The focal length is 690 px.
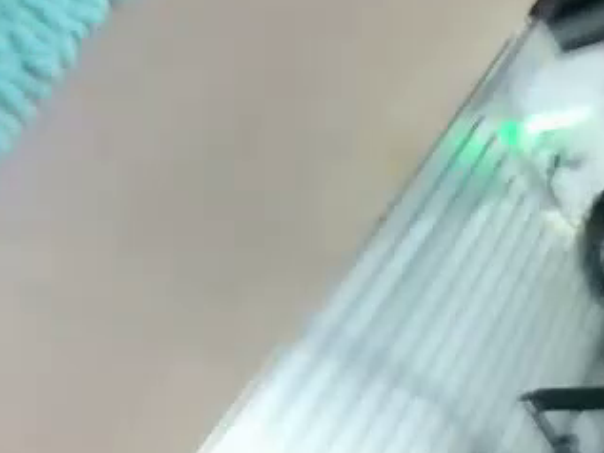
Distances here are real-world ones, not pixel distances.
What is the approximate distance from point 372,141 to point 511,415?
0.446 metres

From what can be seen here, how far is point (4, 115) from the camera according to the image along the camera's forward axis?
12.89 inches

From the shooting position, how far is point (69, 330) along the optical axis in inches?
13.48

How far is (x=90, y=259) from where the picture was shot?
1.168 ft

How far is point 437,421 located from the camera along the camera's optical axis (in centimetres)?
70.0

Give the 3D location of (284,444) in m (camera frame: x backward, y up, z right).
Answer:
(-0.579, -0.188, -0.016)

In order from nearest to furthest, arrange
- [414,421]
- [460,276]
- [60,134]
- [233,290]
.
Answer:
[60,134] → [233,290] → [414,421] → [460,276]

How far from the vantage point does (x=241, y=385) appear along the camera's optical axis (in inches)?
15.80

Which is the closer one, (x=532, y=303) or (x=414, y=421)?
(x=414, y=421)

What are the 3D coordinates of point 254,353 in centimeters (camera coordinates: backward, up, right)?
(-41.0, -7.6, -2.9)

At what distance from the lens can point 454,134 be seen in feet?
2.621

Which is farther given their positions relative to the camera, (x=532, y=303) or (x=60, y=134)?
(x=532, y=303)

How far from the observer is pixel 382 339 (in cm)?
67.5

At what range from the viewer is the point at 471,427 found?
73.2cm

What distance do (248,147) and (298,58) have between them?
0.274 feet

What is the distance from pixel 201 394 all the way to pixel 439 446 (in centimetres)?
39.6

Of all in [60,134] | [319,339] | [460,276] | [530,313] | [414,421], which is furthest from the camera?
[530,313]

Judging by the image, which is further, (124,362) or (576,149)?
(576,149)

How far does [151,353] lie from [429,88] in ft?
1.061

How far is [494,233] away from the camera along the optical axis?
81.4 cm

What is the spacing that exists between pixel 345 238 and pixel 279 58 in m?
0.132

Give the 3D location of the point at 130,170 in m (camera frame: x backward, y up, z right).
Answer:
(-0.381, 0.033, -0.096)

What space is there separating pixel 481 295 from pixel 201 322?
47.1cm
